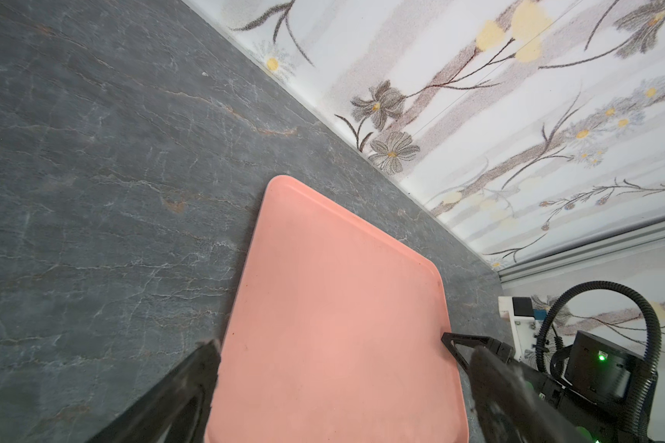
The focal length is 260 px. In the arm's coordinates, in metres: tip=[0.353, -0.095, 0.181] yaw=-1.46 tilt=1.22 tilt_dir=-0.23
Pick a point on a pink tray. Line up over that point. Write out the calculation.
Pink tray: pixel (339, 367)
Spot straight below the gripper: (190, 386)
Error right in the picture ≈ 0.147 m
Error up in the picture ≈ 0.021 m
Picture right, in the arm's axes = (cos(yaw), sin(yaw)) = (cos(-1.46), sin(-1.46)) = (0.111, -0.994)
Picture up, in the arm's axes = (-sin(yaw), cos(yaw)) = (0.994, 0.111)
Move = error right × picture right + error up × picture up = 0.147 × (0.111, -0.994) + 0.021 × (0.994, 0.111) = (0.037, -0.144) m
New position = tip + move = (0.353, -0.095) + (0.037, -0.144) = (0.390, -0.239) m
Distance to move = √(0.037² + (-0.144)²) = 0.149 m
Lined up before moving (within 0.02 m)? 0.149 ≥ 0.02, so no
